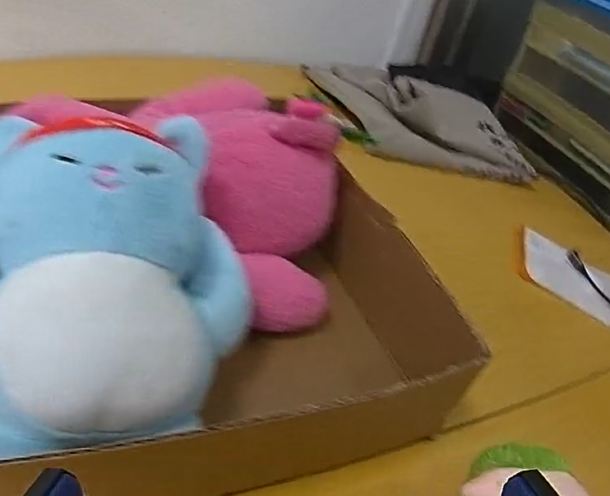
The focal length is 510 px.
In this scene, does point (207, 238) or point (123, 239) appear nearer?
point (123, 239)

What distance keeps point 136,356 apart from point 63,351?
0.032 metres

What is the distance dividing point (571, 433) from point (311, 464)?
0.767 feet

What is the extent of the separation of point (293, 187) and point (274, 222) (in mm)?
28

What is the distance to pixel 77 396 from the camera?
0.191 metres

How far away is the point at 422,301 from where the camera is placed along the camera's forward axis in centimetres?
32.9

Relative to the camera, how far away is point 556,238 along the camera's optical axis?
2.094 ft

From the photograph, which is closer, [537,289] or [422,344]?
[422,344]

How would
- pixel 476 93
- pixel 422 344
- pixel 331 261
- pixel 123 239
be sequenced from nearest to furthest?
pixel 123 239 < pixel 422 344 < pixel 331 261 < pixel 476 93

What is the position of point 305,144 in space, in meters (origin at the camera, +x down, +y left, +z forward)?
(-0.074, -0.001, 0.358)

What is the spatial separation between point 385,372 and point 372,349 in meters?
0.022

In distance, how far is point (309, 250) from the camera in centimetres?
44.1

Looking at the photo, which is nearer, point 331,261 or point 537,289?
point 331,261

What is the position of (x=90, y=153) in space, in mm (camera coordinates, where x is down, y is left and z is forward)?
(-47, 100, 222)

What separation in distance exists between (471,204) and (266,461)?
499 mm

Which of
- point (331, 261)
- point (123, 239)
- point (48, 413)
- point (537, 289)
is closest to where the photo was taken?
point (48, 413)

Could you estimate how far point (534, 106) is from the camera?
899 mm

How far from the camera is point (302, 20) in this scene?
0.923 meters

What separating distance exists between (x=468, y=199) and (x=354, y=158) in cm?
16.0

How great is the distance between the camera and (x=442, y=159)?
70.2 cm

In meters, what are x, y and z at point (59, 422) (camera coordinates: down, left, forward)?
(0.072, 0.106, 0.191)

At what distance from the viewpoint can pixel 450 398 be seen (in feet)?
0.915

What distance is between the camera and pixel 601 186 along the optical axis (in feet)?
2.568
